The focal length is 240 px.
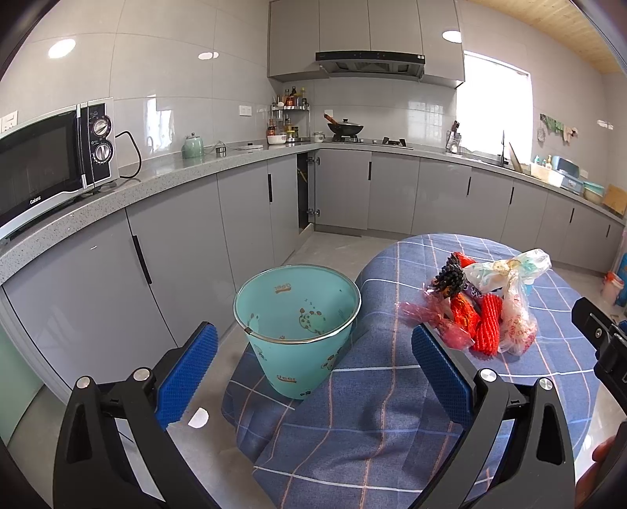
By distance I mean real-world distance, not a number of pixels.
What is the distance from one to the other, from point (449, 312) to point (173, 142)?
148.5 cm

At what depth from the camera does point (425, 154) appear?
61.65 inches

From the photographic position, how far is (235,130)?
1612 millimetres

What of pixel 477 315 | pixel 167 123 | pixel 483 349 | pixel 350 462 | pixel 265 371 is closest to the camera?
pixel 350 462

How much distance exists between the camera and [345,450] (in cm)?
21.6

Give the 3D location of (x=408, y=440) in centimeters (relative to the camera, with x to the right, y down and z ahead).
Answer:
(11.0, 21.3, 20.6)

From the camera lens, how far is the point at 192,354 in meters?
0.082

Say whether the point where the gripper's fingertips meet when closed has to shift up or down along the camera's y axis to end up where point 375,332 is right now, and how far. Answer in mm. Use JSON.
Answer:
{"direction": "down", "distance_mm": 68}

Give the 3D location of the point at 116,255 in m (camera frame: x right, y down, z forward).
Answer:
(-0.492, -0.005, 0.456)

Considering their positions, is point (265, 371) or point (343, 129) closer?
point (265, 371)

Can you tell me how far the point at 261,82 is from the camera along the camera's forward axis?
1.737 metres

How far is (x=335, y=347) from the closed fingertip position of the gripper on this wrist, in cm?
26.7

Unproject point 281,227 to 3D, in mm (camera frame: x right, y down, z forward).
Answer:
(-190, -181, 1431)

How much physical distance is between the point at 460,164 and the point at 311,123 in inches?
59.00

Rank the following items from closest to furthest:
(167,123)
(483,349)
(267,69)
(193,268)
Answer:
1. (483,349)
2. (193,268)
3. (167,123)
4. (267,69)

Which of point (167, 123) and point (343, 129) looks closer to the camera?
point (167, 123)

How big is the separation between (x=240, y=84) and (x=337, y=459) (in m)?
2.145

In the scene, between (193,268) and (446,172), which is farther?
(446,172)

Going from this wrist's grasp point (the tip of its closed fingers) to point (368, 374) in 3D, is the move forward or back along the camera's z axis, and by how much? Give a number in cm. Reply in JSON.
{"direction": "forward", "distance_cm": 16.0}

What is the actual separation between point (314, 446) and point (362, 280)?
0.317 m

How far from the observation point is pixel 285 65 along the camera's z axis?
1.694 meters

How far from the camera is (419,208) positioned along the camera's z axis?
1.792m

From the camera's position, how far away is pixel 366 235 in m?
2.074

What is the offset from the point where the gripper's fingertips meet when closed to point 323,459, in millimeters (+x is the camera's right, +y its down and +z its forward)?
(12, 202, 79)

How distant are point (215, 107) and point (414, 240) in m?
1.561

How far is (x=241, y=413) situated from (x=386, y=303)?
39.2 cm

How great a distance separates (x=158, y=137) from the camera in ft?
3.254
